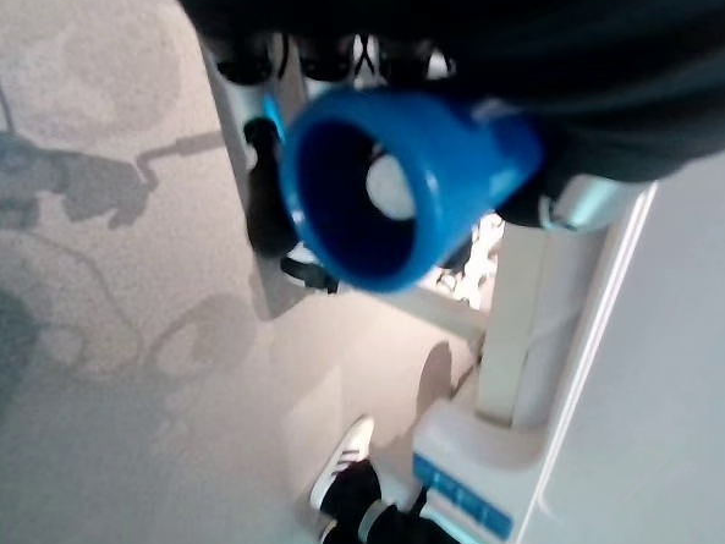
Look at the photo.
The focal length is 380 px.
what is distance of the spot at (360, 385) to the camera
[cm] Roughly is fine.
Approximately 104 centimetres.
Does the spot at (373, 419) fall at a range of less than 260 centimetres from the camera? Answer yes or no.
yes
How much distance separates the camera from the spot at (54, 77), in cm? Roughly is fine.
43 centimetres from the camera.
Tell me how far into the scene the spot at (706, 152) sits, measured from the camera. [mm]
I'd estimate 61 millimetres.
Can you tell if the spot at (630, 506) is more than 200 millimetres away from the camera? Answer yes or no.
yes
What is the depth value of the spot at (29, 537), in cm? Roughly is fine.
I'd say 53 centimetres.
